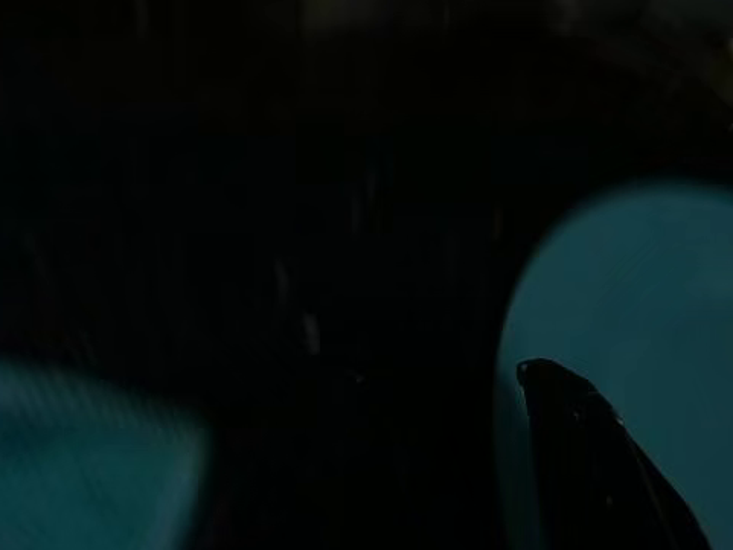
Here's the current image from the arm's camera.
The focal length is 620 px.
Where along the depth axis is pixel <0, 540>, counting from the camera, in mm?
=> Its depth is about 111 mm.
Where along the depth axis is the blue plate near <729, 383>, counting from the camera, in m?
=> About 0.173 m from the camera.
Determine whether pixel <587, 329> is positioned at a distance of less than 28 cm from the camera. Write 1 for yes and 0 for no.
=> 1
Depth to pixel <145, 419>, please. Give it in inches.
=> Pixel <145, 419> sits about 5.1 in away.
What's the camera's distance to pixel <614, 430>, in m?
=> 0.084 m, roughly.
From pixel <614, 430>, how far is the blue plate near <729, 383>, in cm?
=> I'd say 11.5 cm.
